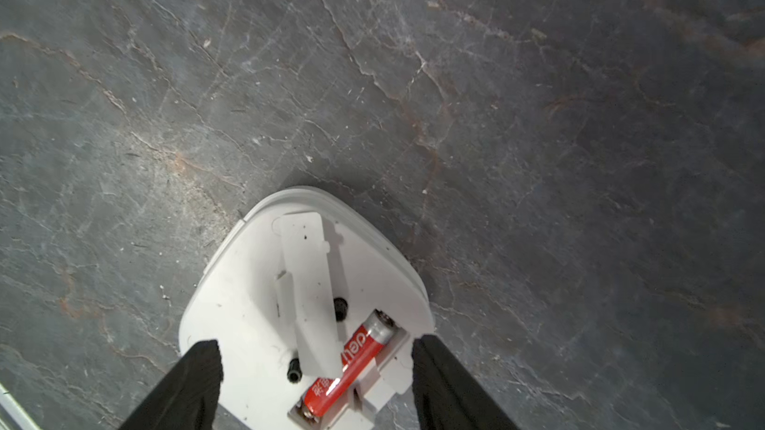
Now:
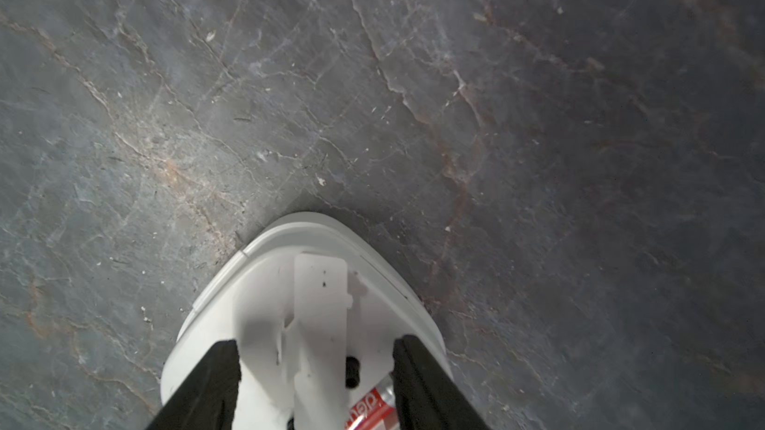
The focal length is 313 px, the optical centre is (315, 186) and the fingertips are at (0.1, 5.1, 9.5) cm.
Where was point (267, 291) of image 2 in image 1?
[262, 250]
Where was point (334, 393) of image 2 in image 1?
[328, 331]
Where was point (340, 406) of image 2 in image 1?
[335, 341]
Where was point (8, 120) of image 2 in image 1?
[42, 130]
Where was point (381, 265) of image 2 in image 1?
[366, 226]
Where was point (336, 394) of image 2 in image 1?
[330, 332]
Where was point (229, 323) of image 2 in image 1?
[232, 281]
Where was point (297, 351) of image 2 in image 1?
[293, 300]
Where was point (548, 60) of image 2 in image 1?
[497, 35]
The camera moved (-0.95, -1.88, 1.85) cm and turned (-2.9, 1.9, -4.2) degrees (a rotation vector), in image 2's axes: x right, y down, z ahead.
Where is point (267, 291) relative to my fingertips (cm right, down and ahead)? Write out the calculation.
Same point in image 1: (262, 250)
Lens distortion: small
Without the rotation = (262, 250) rotated by (2.9, -1.9, 4.2) degrees = (248, 230)
Shift in y = 230 - 291 = -61 px
Pixels from centre = 230 - 186 = 44 px
Depth = (focal length * move down - pixels from centre * move ahead) / shift = (313 * (-1.88) - 44 * 1.85) / (-61) = (-588.44 - 81.4) / (-61) = -669.84 / (-61) = 11.0 cm
Right of the camera ~ -1.7 cm
Down from the camera ~ 3.5 cm
Offset = (right, down, depth) - fingertips = (-1.7, 3.5, 11.0) - (0.1, 5.1, 9.5) = (-1.8, -1.6, 1.5) cm
Between the fingers? no
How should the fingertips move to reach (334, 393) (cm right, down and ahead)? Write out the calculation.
Same point in image 1: (328, 331)
Lens distortion: small
Without the rotation = (328, 331) rotated by (2.9, -1.9, 4.2) degrees = (308, 312)
Shift in y = 312 - 393 = -81 px
Pixels from centre = 312 - 186 = 126 px
Depth = (focal length * move down - pixels from centre * move ahead) / shift = (313 * (-1.88) - 126 * 1.85) / (-81) = (-588.44 - 233.1) / (-81) = -821.54 / (-81) = 10.1 cm
Right of the camera ~ 0.6 cm
Down from the camera ~ 6.2 cm
Offset = (right, down, depth) - fingertips = (0.6, 6.2, 10.1) - (0.1, 5.1, 9.5) = (0.5, 1.1, 0.6) cm
Between the fingers? maybe
